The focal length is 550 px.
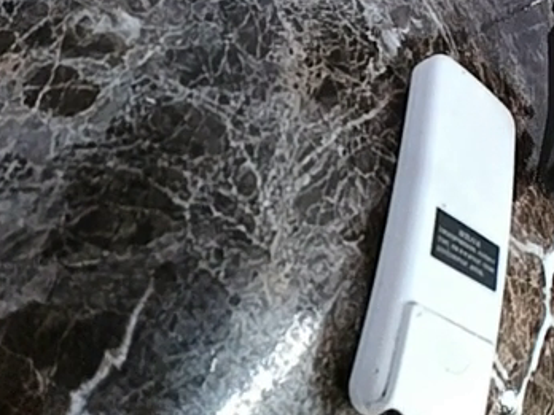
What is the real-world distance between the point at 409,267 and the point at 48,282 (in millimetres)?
101

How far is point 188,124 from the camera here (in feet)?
0.484

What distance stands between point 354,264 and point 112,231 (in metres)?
0.077

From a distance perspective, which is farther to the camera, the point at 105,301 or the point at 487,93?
the point at 487,93

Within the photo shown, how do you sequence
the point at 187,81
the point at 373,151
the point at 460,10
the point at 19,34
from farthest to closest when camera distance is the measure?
the point at 460,10 → the point at 373,151 → the point at 187,81 → the point at 19,34

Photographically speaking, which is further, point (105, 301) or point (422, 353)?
point (422, 353)

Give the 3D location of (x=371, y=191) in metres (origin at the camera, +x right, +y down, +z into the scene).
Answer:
(0.032, -0.005, 0.182)

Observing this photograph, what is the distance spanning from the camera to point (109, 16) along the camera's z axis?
0.459 ft

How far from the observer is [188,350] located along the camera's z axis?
134 mm

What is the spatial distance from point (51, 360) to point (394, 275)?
0.322 ft

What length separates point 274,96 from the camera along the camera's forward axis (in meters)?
0.167

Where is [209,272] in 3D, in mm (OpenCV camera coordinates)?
(-18, 17, 142)

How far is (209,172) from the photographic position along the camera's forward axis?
0.148 m

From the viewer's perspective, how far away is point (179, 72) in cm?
14.9

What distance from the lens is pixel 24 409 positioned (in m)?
0.108

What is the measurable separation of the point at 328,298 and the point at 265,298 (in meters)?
0.023

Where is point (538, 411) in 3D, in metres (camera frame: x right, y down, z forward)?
(0.119, 0.092, 0.217)

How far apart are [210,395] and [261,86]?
9.1cm

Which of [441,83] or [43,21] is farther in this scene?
[441,83]

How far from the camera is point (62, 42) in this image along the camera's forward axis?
0.131 meters

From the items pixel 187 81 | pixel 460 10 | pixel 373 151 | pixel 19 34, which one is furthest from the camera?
pixel 460 10

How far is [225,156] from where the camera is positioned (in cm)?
15.2

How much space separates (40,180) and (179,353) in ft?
0.179
